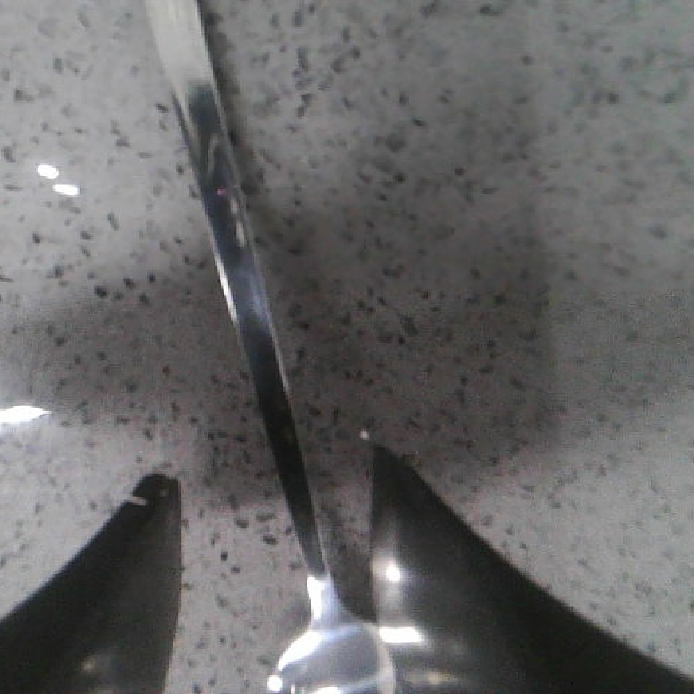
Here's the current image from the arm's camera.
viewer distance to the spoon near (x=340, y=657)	155 millimeters.
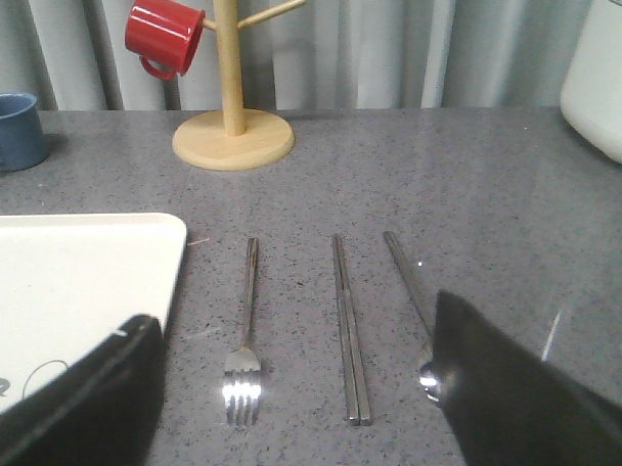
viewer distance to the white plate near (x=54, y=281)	416 millimeters.
